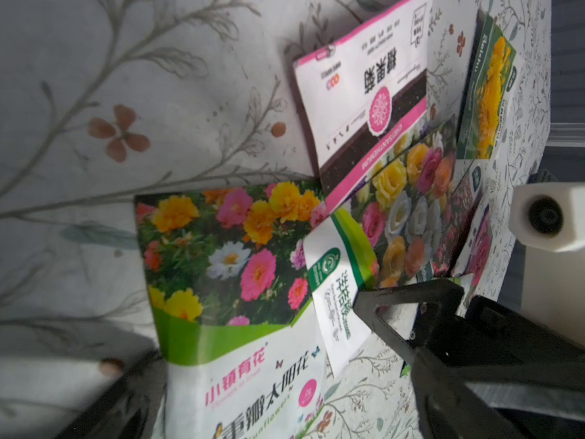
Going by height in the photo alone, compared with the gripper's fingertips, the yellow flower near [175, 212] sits higher.
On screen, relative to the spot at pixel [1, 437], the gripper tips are higher.
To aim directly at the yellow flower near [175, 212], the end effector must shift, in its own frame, up.
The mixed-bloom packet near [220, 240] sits 4.7 centimetres from the gripper's fingertips.
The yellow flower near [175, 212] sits 6.2 centimetres from the gripper's fingertips.
